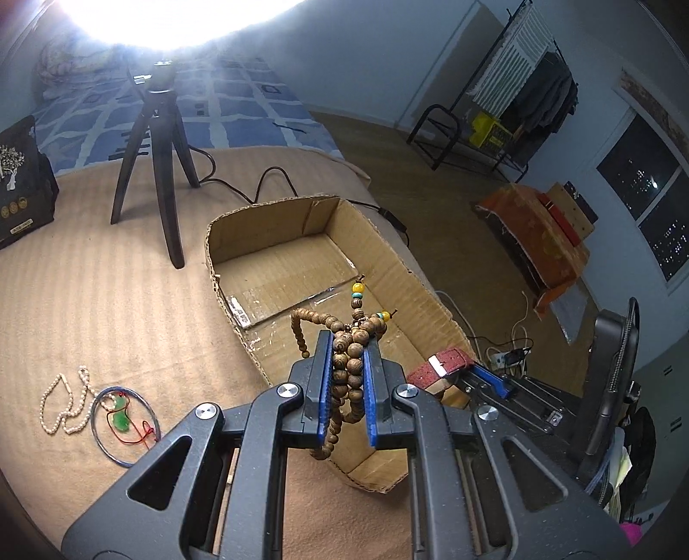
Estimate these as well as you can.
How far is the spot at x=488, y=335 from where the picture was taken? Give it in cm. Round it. I'd say 85 centimetres.
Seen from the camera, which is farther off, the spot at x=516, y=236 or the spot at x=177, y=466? My answer is the spot at x=516, y=236.
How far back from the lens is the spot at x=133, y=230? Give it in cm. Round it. Roughly 23 centimetres from the viewpoint.
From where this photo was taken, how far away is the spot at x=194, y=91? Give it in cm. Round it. I'd estimate 51 centimetres.
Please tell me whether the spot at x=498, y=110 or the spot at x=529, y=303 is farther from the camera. The spot at x=498, y=110, it's more distant.
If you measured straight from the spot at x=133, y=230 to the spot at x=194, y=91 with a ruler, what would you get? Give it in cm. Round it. Somewhere around 54 centimetres.
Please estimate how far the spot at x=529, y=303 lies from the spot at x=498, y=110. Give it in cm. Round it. It's about 137 centimetres.
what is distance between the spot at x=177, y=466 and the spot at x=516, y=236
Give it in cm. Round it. About 160 centimetres.
